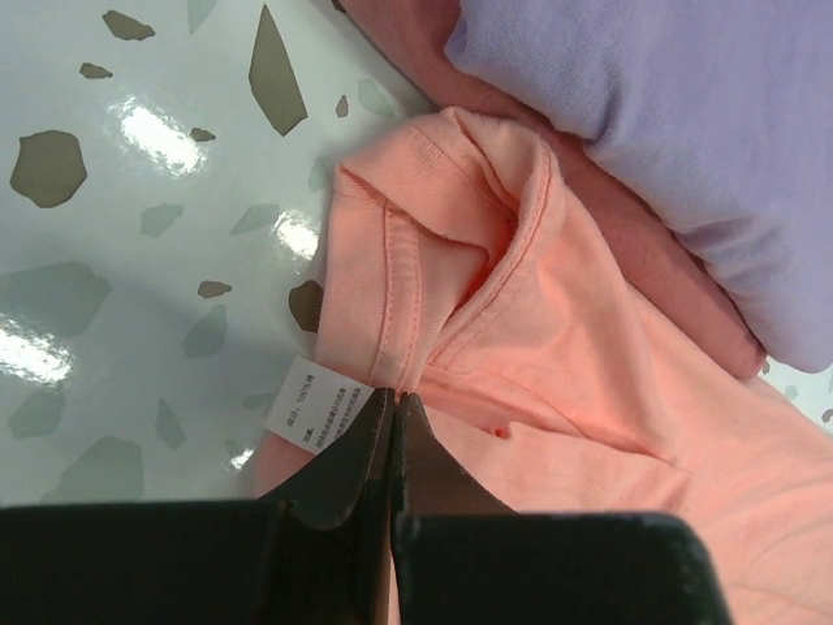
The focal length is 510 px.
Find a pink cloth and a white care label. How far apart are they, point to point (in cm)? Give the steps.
Pink cloth: pixel (409, 29), depth ≈ 13.0 cm
White care label: pixel (316, 404), depth ≈ 15.1 cm
Difference across the image ≈ 10.4 cm
Depth difference = 15.1 - 13.0 = 2.1 cm
Total distance = sqrt(difference across the image^2 + depth difference^2) = sqrt(10.4^2 + 2.1^2) = 10.6 cm
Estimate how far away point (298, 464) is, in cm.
15.7
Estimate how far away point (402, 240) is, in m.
0.153
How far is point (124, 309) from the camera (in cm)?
13.5
